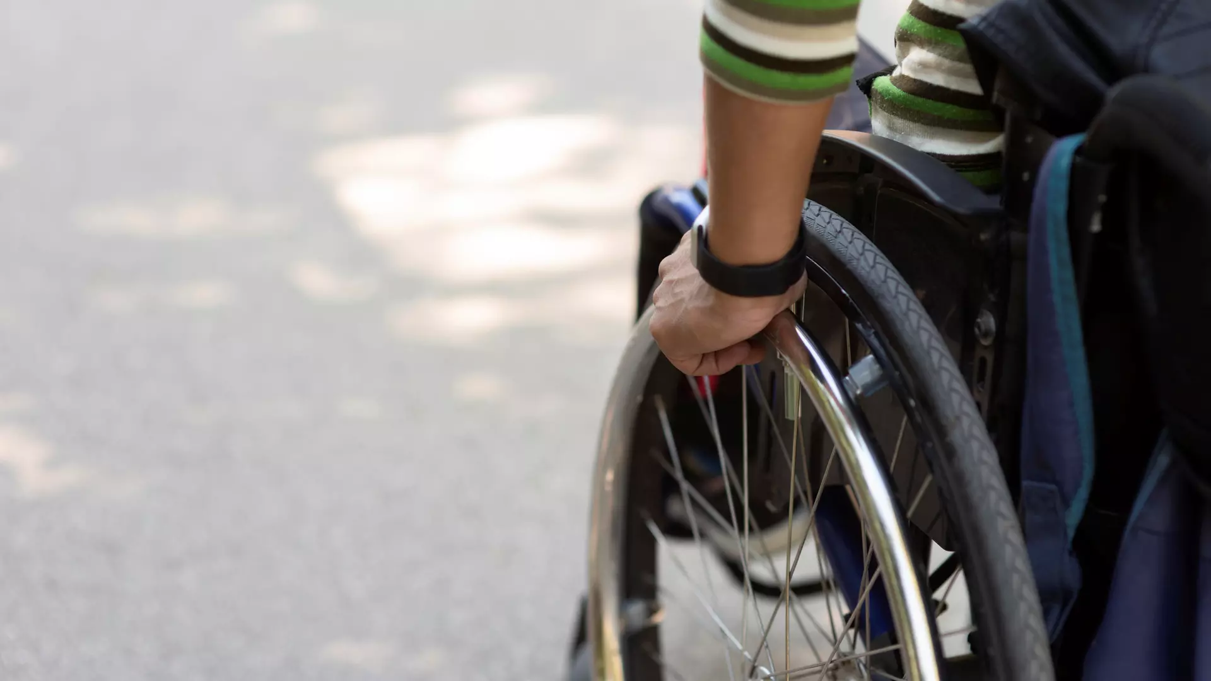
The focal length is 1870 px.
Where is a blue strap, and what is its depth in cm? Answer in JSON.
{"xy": [1054, 394], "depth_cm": 100.9}
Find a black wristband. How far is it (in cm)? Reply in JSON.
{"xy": [747, 273], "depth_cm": 105.2}
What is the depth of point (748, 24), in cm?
99.5
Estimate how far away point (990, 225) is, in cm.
103.8
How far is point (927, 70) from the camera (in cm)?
110.1
